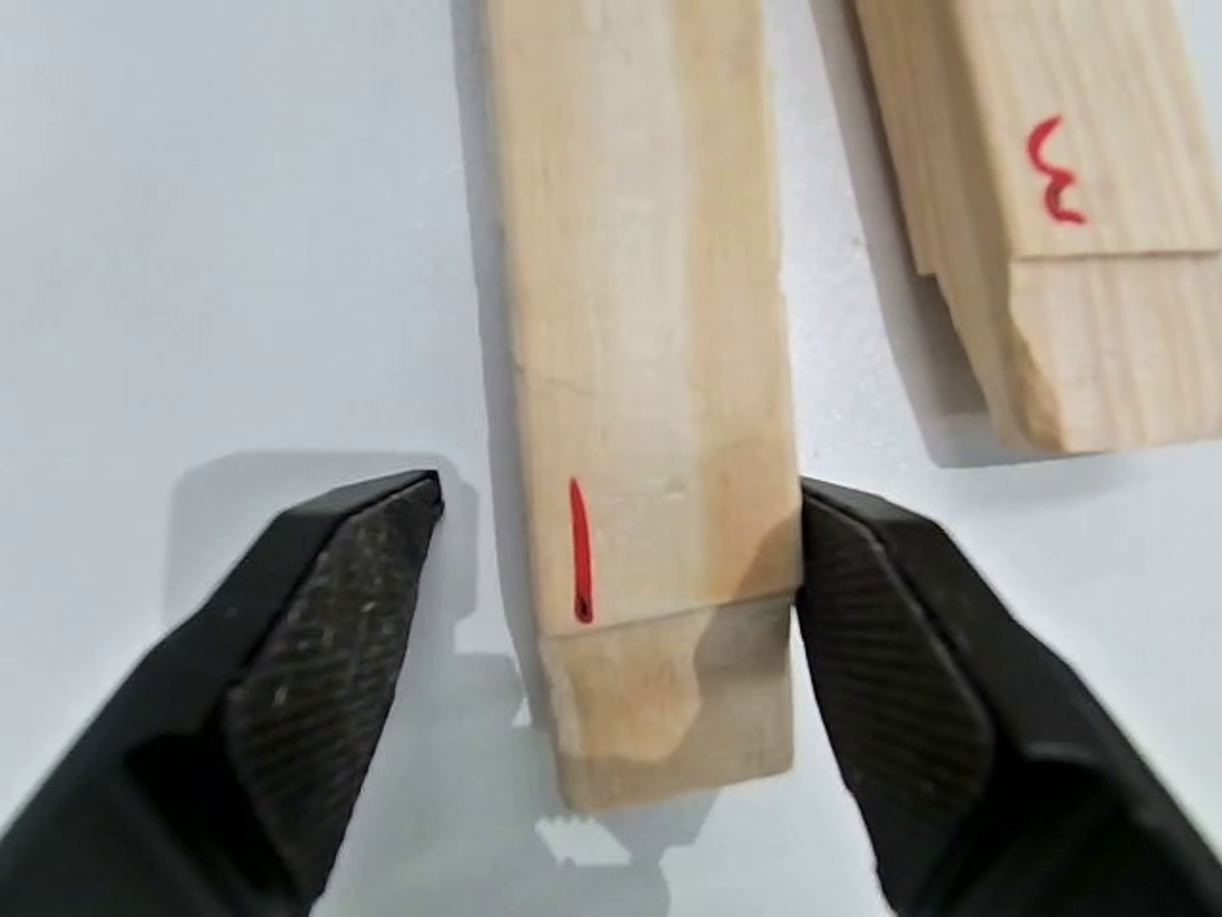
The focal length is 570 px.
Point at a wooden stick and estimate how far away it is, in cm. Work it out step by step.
Pixel: (634, 119)
Edge pixels: (520, 406), (787, 383)
Span in pixels = √((787 − 520)² + (406 − 383)²) = 268 px
Physical span ≈ 4.2 cm
Depth = focal length × physical span ÷ span in pixels = 570 × 4.2 ÷ 268 = 8.9 cm
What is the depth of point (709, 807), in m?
0.11
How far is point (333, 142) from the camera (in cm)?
10.8
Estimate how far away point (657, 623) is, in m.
0.08
